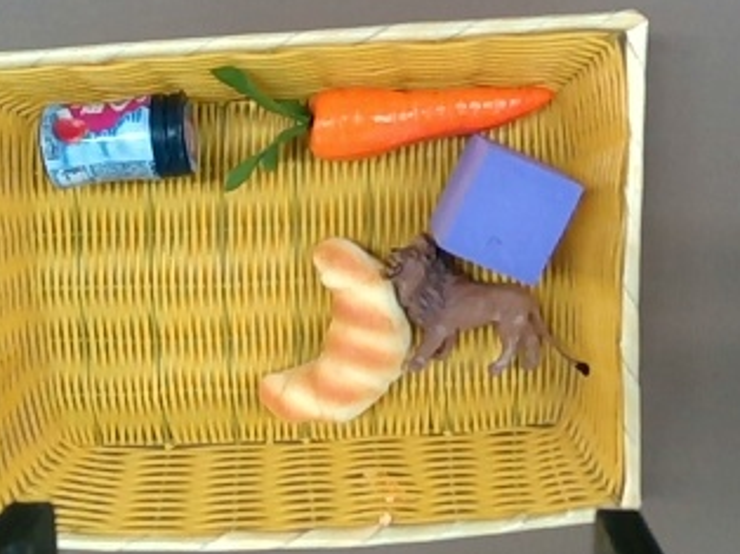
The small can measures 4.4cm across.
The purple block measures 6.7cm across.
Measured end to end, the small can is approximately 8.4cm.
